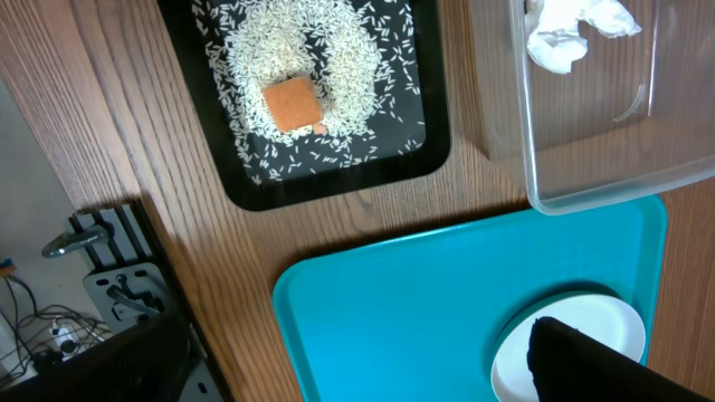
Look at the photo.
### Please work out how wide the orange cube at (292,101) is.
3.6 cm

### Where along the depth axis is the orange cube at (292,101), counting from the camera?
28.1 cm

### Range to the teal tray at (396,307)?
39.3 cm

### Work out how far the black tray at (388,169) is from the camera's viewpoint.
32.8 cm

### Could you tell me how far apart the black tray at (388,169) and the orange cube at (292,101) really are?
10.3 cm

